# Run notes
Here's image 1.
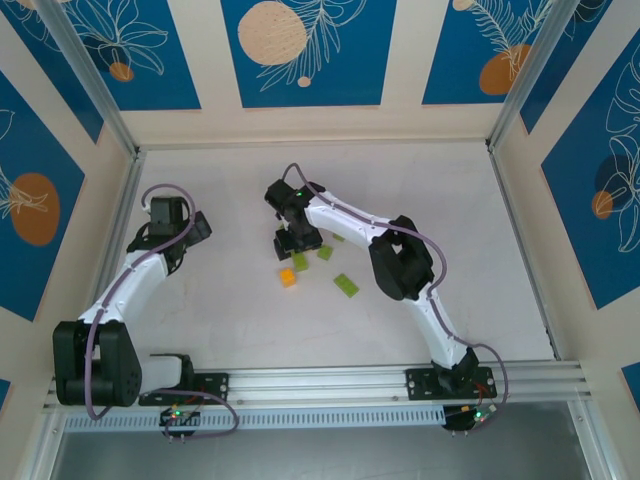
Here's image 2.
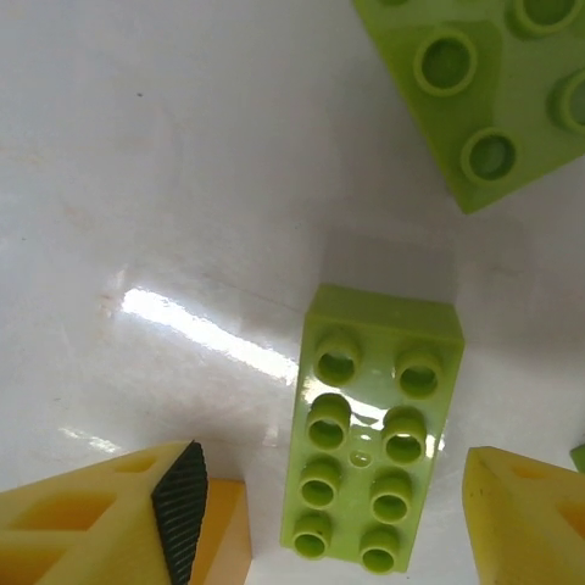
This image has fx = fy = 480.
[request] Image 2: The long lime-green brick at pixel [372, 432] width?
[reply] ~0.032 m
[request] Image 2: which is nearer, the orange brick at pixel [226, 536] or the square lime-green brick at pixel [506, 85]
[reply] the square lime-green brick
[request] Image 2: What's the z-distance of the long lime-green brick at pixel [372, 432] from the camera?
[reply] ~0.102 m
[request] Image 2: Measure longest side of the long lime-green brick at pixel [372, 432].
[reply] ~0.065 m
